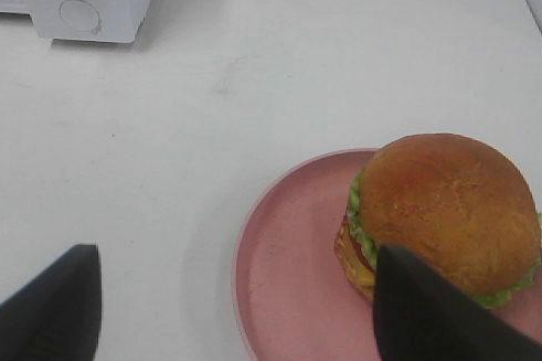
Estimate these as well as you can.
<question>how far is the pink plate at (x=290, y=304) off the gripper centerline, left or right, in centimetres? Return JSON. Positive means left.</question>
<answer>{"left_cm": -3.6}</answer>
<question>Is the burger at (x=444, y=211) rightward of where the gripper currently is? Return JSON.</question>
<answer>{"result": true}</answer>
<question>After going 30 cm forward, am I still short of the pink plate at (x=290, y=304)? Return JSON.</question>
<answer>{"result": false}</answer>
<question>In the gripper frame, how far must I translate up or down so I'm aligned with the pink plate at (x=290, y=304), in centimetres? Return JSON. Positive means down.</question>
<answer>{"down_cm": 15.3}</answer>
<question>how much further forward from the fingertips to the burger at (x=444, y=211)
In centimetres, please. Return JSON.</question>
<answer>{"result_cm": 15.2}</answer>
